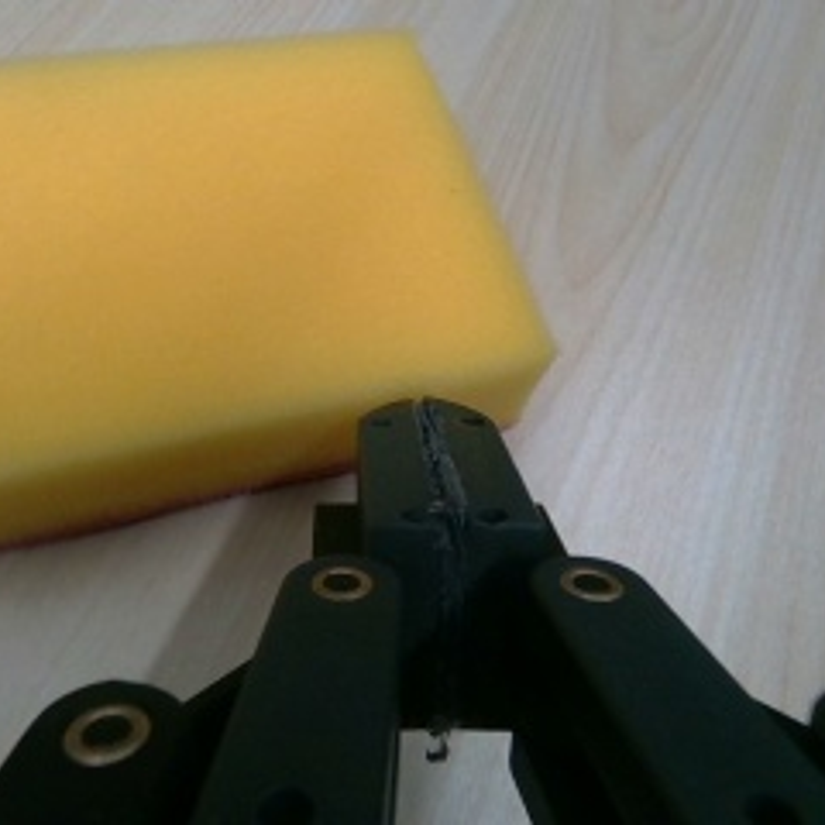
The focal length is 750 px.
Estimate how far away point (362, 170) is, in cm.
11.9
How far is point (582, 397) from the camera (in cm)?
14.2
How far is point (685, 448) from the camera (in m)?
0.140
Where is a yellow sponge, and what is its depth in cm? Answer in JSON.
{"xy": [84, 276], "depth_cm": 10.4}
